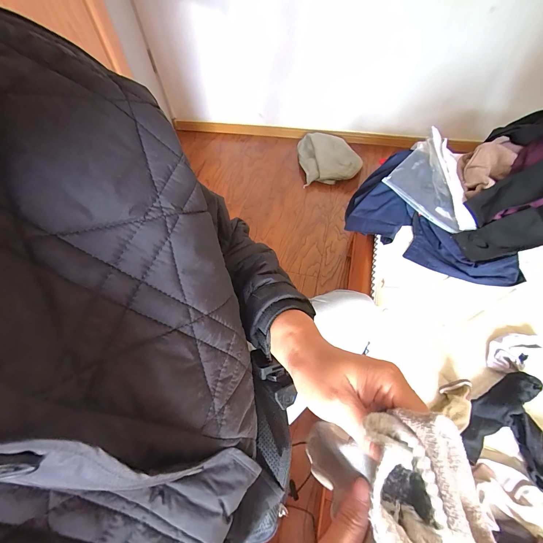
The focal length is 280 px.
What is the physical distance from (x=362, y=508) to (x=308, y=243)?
1293mm

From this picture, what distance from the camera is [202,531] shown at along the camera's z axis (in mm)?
197

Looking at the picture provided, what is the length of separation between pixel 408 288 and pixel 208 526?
0.636m

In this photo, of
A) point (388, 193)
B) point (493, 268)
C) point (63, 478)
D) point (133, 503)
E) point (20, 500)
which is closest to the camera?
point (63, 478)

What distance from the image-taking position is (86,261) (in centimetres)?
15.1

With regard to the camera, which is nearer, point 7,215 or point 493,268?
point 7,215

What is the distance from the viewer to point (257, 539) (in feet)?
1.072

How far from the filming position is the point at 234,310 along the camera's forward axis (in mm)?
228

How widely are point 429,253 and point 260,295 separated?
0.619m

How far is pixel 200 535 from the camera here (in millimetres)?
197

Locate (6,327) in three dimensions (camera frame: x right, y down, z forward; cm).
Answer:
(-10.3, 2.2, 11.0)

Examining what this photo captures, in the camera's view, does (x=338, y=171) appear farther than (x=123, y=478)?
Yes

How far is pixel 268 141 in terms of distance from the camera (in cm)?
206.0

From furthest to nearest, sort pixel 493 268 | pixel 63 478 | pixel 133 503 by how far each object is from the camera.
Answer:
pixel 493 268 → pixel 133 503 → pixel 63 478

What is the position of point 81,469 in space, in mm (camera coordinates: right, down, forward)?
(-76, 79, 113)

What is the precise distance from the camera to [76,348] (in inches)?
5.50

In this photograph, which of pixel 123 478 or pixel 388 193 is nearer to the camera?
pixel 123 478

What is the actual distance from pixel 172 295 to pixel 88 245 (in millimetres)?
53

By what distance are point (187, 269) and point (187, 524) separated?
0.172m

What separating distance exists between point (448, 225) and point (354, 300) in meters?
0.362

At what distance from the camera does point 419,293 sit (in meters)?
0.677

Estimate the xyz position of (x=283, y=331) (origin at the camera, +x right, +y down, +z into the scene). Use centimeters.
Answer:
(1.1, 5.5, 25.9)

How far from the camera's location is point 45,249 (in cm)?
13.9
